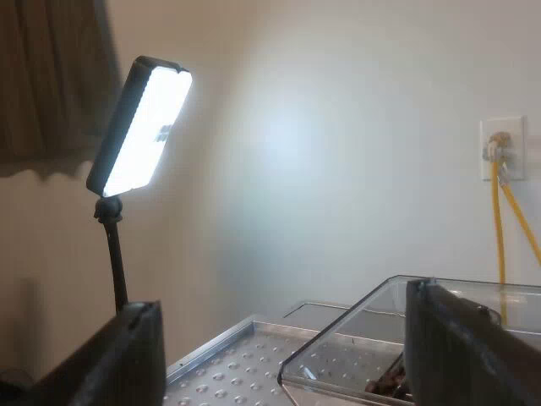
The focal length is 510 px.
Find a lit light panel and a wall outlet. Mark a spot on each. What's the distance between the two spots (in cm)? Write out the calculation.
Lit light panel: pixel (142, 127), depth ~ 102.9 cm
Wall outlet: pixel (500, 149), depth ~ 98.9 cm
Difference across the image ~ 69.2 cm
Depth difference = 102.9 - 98.9 = 4.0 cm
Distance = sqrt(difference across the image**2 + depth difference**2) = sqrt(69.2**2 + 4.0**2) = 69.3 cm
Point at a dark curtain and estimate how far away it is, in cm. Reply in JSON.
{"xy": [46, 80], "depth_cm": 172.1}
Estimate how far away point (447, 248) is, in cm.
110.1
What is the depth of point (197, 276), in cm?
153.8
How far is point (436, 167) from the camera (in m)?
1.092
